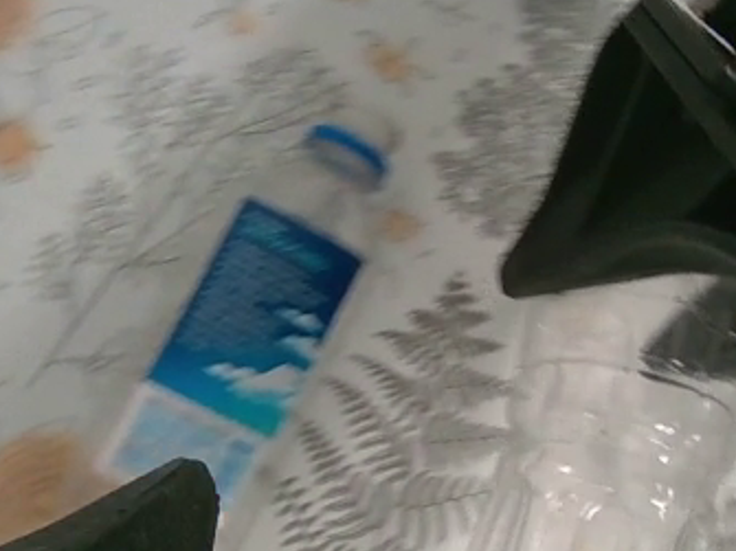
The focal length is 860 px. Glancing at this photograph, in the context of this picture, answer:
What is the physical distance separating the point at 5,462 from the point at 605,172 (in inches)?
8.39

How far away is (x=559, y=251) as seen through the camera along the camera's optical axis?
21.6cm

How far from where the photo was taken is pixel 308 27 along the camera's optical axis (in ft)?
1.103

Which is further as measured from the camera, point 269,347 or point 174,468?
point 269,347

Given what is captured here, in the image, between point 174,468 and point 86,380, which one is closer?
point 174,468

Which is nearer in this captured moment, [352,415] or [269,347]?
[269,347]

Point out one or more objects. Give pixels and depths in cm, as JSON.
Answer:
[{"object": "unlabelled bottle", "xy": [603, 503], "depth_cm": 19.3}]

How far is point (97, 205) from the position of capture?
1.022 ft

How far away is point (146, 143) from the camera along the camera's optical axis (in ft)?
1.044

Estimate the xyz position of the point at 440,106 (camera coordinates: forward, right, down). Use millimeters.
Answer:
(339, 29, -64)

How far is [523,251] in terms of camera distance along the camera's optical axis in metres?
0.232

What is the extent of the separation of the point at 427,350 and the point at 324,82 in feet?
0.350

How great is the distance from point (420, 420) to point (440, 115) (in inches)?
4.62

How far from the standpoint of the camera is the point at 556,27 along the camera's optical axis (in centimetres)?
35.3

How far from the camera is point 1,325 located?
299 millimetres

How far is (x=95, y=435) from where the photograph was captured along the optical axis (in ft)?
0.972

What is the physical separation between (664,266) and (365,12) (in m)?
0.197

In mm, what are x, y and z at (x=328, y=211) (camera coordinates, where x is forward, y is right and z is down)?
(324, -14, -23)
